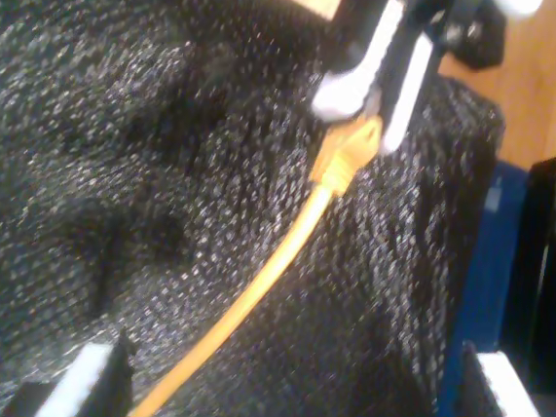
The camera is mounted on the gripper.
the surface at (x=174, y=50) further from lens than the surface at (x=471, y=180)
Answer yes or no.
no
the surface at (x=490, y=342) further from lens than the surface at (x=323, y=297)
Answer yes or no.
yes
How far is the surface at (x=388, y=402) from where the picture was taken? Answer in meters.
~0.508 metres
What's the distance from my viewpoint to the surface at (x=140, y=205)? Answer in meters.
~0.452 metres
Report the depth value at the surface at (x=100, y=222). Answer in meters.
~0.442 metres
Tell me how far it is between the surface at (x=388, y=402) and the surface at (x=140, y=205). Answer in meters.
~0.266 metres
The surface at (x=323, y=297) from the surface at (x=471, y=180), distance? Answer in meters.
~0.182 metres
